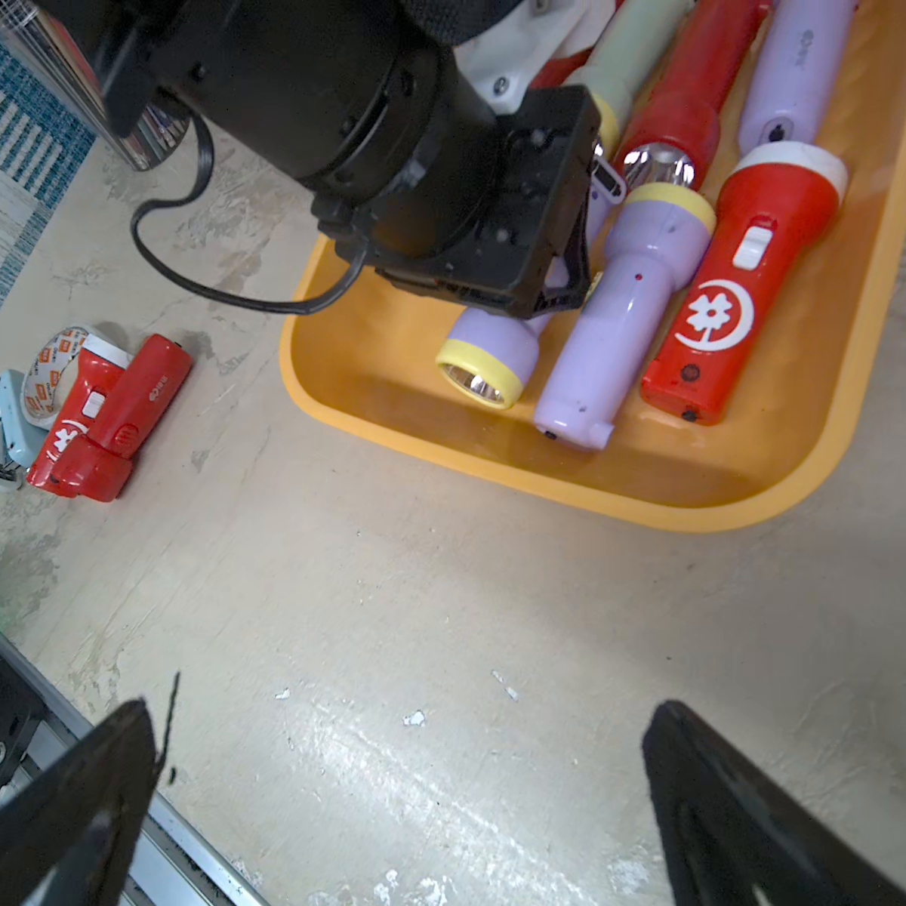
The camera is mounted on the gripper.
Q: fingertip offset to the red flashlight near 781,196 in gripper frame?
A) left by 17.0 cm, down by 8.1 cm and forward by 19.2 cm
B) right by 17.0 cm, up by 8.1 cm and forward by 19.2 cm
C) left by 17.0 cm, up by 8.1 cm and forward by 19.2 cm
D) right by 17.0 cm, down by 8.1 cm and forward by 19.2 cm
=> B) right by 17.0 cm, up by 8.1 cm and forward by 19.2 cm
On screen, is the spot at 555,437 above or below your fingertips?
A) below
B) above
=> B) above
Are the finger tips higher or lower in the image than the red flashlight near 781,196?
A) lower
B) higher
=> A) lower
